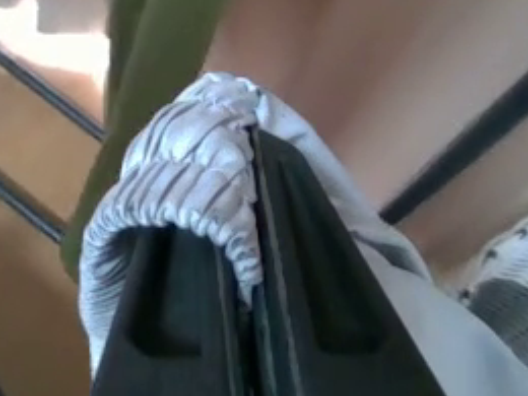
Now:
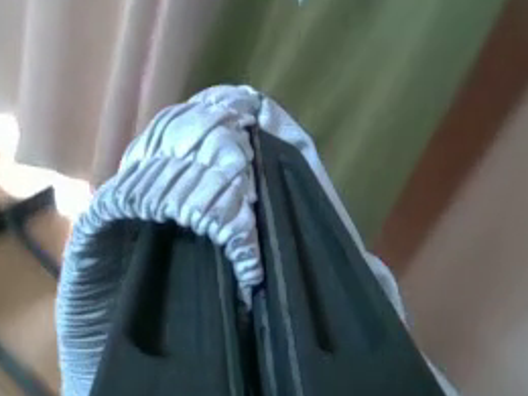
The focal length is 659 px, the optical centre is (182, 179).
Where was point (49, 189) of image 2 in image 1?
out of view
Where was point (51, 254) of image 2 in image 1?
out of view
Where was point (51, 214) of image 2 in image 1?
out of view
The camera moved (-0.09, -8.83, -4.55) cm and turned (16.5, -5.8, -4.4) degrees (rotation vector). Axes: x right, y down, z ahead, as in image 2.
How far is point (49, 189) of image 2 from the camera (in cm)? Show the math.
Match in image 1: out of view, so can't triangulate
Estimated depth ≈ 113.4 cm
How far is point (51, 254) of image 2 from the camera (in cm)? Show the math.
Match in image 1: out of view, so can't triangulate
Estimated depth ≈ 105.6 cm
